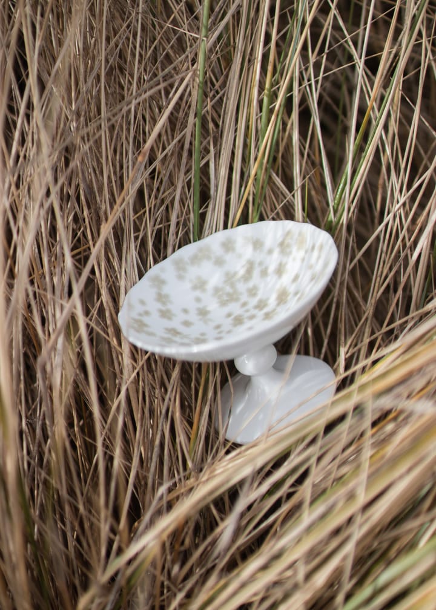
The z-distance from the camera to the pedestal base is 48.9 cm.
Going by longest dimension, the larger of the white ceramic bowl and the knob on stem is the white ceramic bowl.
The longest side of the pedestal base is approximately 7.0 cm.
